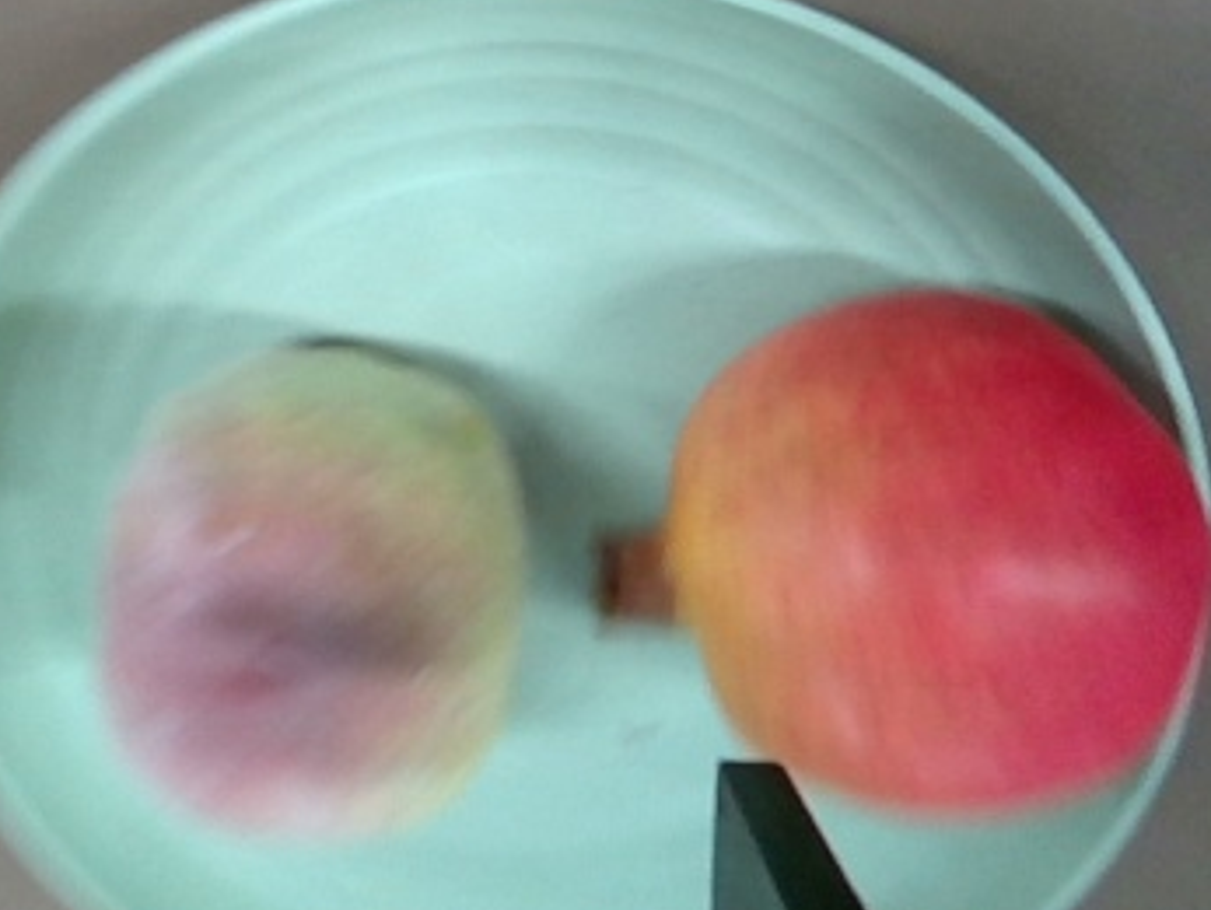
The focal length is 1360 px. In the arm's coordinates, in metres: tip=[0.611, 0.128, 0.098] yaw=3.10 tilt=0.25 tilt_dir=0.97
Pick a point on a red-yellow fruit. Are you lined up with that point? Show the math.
Red-yellow fruit: pixel (932, 554)
Where the gripper would land: (381, 599)
Gap right in the image: about 0.077 m
Gap up in the image: about 0.015 m
Image right, in the arm's axes = (cos(yaw), sin(yaw)) = (cos(3.10), sin(3.10)) = (-0.999, 0.042)
Image up, in the arm's axes = (-sin(yaw), cos(yaw)) = (-0.042, -0.999)
Move = gap right * image right + gap up * image up = 0.077 * (-0.999, 0.042) + 0.015 * (-0.042, -0.999) = (-0.078, -0.012) m
Goal = tip + move = (0.611, 0.128) + (-0.078, -0.012) = (0.533, 0.116) m
Distance to move = sqrt((-0.078)^2 + (-0.012)^2) = 0.079 m
Lined up (within 0.02 m)? 0.079 >= 0.02, so no
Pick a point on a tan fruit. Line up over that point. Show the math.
Tan fruit: pixel (316, 593)
Where the gripper would land: (381, 599)
Gap right in the image: about -0.009 m
Gap up in the image: about 0.002 m
Image right, in the arm's axes = (cos(yaw), sin(yaw)) = (cos(3.10), sin(3.10)) = (-0.999, 0.042)
Image up, in the arm's axes = (-sin(yaw), cos(yaw)) = (-0.042, -0.999)
Move = gap right * image right + gap up * image up = -0.009 * (-0.999, 0.042) + 0.002 * (-0.042, -0.999) = (0.009, -0.002) m
Goal = tip + move = (0.611, 0.128) + (0.009, -0.002) = (0.620, 0.126) m
Distance to move = sqrt(0.009^2 + (-0.002)^2) = 0.009 m
Lined up already (within 0.02 m)? 0.009 < 0.02, so yes
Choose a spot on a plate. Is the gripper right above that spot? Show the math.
Plate: pixel (512, 225)
Where the gripper would land: (381, 599)
Gap right in the image: about 0.017 m
Gap up in the image: about 0.046 m
Image right, in the arm's axes = (cos(yaw), sin(yaw)) = (cos(3.10), sin(3.10)) = (-0.999, 0.042)
Image up, in the arm's axes = (-sin(yaw), cos(yaw)) = (-0.042, -0.999)
Move = gap right * image right + gap up * image up = 0.017 * (-0.999, 0.042) + 0.046 * (-0.042, -0.999) = (-0.019, -0.045) m
Goal = tip + move = (0.611, 0.128) + (-0.019, -0.045) = (0.592, 0.083) m
Distance to move = sqrt((-0.019)^2 + (-0.045)^2) = 0.049 m
Lined up (within 0.02 m)? 0.049 >= 0.02, so no
